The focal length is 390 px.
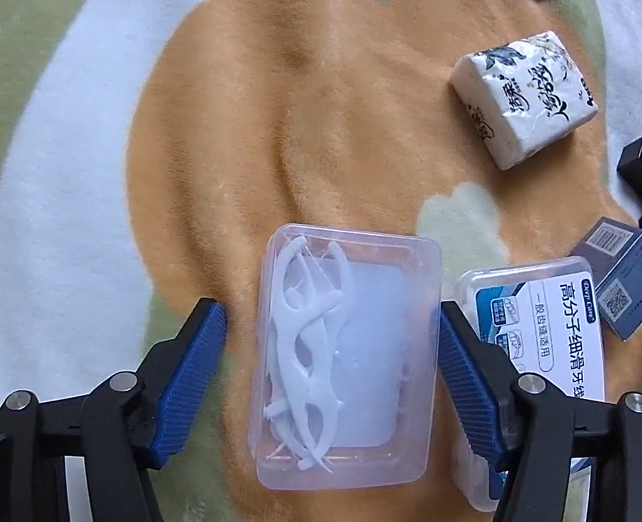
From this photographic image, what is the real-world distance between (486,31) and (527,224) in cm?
9.4

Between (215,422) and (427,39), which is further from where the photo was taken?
(427,39)

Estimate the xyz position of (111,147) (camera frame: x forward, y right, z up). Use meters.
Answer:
(0.116, -0.073, 0.037)

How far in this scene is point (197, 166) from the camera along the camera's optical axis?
4.79 inches

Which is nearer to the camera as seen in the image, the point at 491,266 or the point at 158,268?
the point at 158,268

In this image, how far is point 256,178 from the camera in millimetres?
125

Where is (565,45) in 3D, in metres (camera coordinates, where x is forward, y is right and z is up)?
(0.155, 0.133, 0.112)

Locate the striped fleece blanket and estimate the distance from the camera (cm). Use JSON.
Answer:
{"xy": [14, 138], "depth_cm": 10.6}

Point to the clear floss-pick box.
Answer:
(361, 359)

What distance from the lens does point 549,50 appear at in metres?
0.13

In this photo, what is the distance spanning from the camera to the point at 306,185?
129mm

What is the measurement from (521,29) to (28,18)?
0.781ft

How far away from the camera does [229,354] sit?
0.12 metres

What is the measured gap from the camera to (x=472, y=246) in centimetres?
14.4

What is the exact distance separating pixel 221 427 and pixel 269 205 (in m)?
0.08

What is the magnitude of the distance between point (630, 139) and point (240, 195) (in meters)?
0.21

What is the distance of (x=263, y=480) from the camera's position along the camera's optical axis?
4.13 inches

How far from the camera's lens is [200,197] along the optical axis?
0.12 meters
